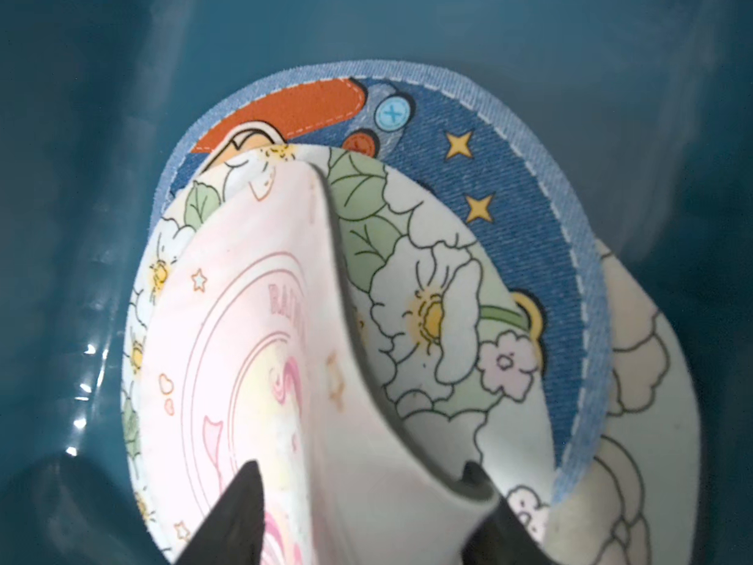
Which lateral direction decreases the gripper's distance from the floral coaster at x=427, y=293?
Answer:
right
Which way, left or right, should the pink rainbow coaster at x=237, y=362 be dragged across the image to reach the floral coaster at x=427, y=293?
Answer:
right
